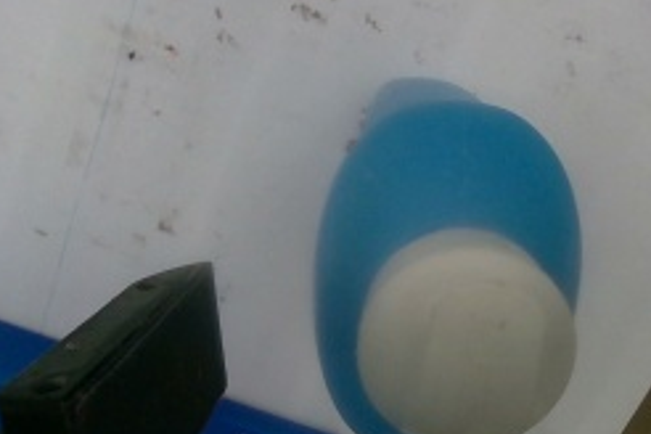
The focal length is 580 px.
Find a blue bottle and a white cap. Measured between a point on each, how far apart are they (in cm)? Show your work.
Blue bottle: pixel (451, 239), depth: about 8.6 cm
White cap: pixel (467, 347), depth: about 7.6 cm
Gap in the image plane: about 1.5 cm
Depth gap = 8.6 - 7.6 = 1.0 cm
Total distance = sqrt(gap in the image plane^2 + depth gap^2) = sqrt(1.5^2 + 1.0^2) = 1.8 cm
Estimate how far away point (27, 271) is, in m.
0.27
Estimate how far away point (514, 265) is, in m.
0.08
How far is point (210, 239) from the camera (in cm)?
26.8
